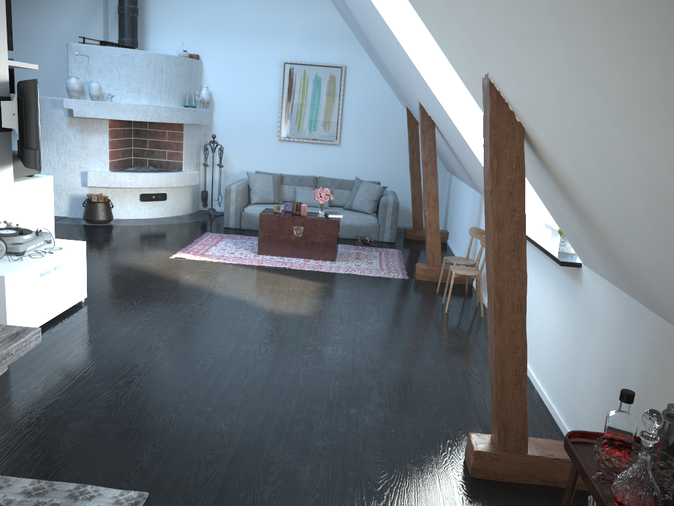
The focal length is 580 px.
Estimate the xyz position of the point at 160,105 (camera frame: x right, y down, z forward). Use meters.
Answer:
(-2.50, -2.09, 8.27)

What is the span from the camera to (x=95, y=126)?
26.0 feet

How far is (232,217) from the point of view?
8.15 meters

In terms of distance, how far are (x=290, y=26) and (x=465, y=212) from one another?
402 cm

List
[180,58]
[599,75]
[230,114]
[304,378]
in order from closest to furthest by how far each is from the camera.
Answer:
[599,75] → [304,378] → [180,58] → [230,114]

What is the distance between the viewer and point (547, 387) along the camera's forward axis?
12.0 feet

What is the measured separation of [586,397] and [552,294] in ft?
2.76

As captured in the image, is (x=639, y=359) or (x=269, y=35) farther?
(x=269, y=35)

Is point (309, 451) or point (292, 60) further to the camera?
point (292, 60)

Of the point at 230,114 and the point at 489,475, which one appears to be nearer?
the point at 489,475

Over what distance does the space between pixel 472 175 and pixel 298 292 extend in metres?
2.09

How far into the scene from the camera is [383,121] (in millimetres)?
9005

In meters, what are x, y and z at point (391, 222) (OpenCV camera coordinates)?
(0.75, -0.42, 8.04)

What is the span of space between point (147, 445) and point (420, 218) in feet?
20.0

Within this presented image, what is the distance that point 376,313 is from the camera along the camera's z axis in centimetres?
511

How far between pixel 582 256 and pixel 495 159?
3.27 ft

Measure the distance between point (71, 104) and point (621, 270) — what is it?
7269mm

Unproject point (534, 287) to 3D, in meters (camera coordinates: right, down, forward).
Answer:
(1.40, 0.24, 4.13)

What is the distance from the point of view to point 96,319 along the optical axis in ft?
14.6

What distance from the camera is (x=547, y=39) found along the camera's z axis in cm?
156

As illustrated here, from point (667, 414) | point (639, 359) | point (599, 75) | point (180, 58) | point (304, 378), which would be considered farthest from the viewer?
point (180, 58)

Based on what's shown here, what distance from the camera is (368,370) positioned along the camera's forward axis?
155 inches

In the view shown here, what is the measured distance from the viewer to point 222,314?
188 inches
